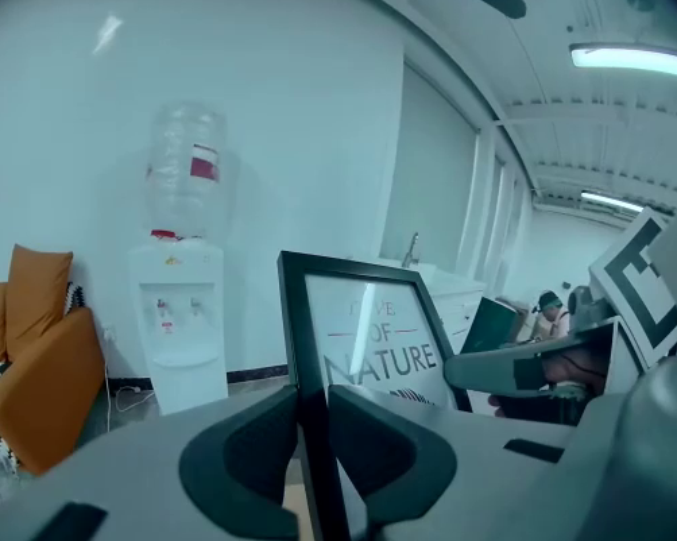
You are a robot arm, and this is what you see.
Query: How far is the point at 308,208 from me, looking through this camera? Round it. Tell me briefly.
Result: Roughly 104 cm.
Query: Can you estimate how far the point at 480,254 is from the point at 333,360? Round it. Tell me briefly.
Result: 358 cm
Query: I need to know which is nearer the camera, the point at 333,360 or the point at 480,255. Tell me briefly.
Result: the point at 333,360
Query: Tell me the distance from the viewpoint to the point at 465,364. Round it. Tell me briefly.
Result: Around 15 cm.
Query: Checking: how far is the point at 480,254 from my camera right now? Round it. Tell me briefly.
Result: Maybe 290 cm.
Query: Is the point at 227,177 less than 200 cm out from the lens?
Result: Yes
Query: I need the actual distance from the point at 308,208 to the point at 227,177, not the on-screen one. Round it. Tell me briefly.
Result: About 43 cm.
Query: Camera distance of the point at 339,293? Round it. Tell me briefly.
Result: 14 cm.
